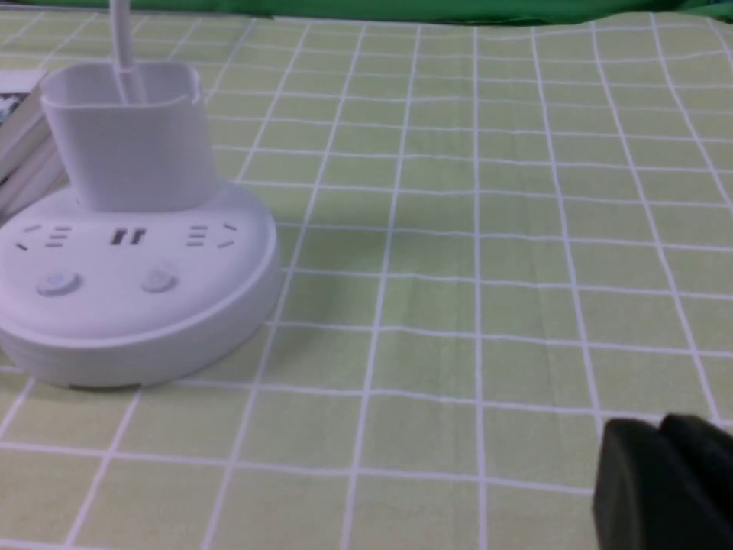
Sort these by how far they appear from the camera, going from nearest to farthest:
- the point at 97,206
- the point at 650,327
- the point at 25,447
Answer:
the point at 25,447
the point at 650,327
the point at 97,206

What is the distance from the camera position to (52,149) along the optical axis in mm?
434

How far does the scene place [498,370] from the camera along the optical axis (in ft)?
0.983

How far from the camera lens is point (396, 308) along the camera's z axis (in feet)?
1.091

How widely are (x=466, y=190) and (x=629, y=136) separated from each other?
0.130 metres

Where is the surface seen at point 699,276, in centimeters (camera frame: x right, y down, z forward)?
(16.8, 0.1, 34.4)

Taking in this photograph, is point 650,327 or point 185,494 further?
point 650,327

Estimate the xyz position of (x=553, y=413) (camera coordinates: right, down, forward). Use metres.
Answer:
(0.077, 0.057, 0.281)

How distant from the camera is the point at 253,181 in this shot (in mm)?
422

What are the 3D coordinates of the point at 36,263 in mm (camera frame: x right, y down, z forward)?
(-145, -5, 314)

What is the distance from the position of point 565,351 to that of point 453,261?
7.9 centimetres

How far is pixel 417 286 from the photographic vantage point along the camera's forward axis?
344 millimetres

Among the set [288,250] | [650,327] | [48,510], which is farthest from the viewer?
[288,250]

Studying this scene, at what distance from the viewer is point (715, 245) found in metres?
0.364

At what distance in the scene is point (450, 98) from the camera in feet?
1.641

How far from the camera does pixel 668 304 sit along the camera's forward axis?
329mm

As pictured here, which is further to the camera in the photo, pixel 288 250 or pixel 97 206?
pixel 288 250

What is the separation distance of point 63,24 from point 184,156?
14.34 inches

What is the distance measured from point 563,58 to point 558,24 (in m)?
0.068

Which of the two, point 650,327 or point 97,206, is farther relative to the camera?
point 97,206

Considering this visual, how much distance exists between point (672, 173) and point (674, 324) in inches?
5.41

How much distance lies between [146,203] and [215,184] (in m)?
0.035

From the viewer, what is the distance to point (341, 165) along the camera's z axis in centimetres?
43.4
